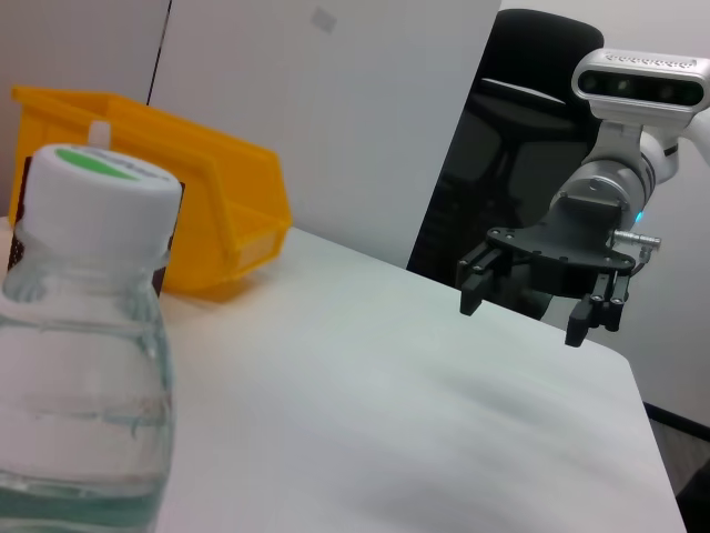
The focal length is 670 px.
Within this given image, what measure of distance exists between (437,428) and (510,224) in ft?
4.301

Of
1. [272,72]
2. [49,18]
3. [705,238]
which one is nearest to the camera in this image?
[49,18]

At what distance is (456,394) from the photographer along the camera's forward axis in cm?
53.8

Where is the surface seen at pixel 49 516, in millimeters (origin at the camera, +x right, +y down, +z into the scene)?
(-66, 55, 152)

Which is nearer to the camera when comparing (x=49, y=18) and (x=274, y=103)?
(x=49, y=18)

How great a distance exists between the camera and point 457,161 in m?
1.815

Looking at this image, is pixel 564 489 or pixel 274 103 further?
pixel 274 103

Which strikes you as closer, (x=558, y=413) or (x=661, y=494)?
(x=661, y=494)

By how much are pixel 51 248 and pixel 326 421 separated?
0.315 metres

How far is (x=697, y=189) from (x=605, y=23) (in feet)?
2.538

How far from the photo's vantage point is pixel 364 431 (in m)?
0.439

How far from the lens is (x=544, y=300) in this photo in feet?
4.304

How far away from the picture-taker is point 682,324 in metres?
2.557

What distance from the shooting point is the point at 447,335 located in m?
0.664

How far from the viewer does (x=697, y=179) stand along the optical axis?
240.2 centimetres

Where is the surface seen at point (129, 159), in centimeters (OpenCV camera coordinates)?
(-5.1, -2.6, 16.0)

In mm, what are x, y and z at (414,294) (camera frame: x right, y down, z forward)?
(76, 29, 760)

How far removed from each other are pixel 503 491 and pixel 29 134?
1.461 ft

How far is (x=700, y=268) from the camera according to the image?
8.156ft

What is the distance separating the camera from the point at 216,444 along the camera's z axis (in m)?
0.376

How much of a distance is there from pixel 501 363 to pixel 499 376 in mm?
38

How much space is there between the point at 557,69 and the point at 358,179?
3.361 feet

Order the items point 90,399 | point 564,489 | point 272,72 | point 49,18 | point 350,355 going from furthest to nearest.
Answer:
point 272,72 → point 49,18 → point 350,355 → point 564,489 → point 90,399
